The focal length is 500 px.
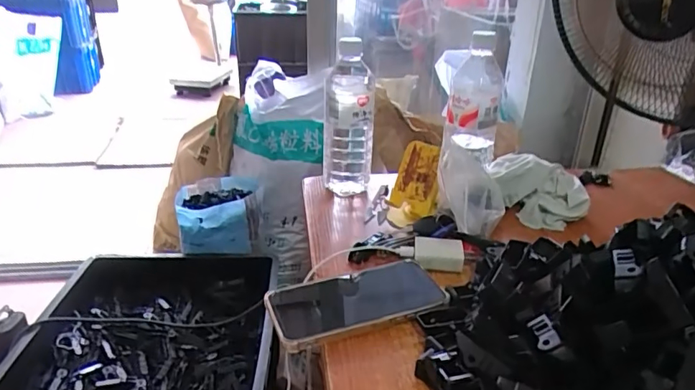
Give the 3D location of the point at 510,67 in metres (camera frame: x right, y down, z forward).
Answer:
(0.556, -0.438, 1.722)

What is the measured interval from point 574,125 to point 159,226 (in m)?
1.370

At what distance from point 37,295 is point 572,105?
5.674 feet

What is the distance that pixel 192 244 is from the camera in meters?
1.085

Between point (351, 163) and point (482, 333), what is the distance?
1.106ft

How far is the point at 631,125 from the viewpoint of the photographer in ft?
4.647

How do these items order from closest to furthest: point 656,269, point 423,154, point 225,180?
point 656,269 → point 423,154 → point 225,180

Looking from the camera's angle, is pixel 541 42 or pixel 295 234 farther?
pixel 541 42

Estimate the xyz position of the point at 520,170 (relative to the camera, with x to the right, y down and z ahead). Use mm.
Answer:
(231, -33, 671)

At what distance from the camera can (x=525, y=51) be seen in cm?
167.5

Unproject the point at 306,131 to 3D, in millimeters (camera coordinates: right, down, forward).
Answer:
(-100, -153, 1217)

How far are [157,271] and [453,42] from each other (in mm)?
1084

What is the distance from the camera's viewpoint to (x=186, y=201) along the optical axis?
3.720 ft

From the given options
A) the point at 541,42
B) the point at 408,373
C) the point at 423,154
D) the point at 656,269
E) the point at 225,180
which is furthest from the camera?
the point at 541,42

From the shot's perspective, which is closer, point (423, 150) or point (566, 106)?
point (423, 150)

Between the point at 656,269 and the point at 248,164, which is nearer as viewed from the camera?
the point at 656,269

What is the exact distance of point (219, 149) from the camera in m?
1.326

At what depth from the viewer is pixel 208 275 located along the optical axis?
1075mm

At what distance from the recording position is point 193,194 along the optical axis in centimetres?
116.4

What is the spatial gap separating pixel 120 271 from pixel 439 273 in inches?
30.91

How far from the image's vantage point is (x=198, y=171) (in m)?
1.391

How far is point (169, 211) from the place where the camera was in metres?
1.529
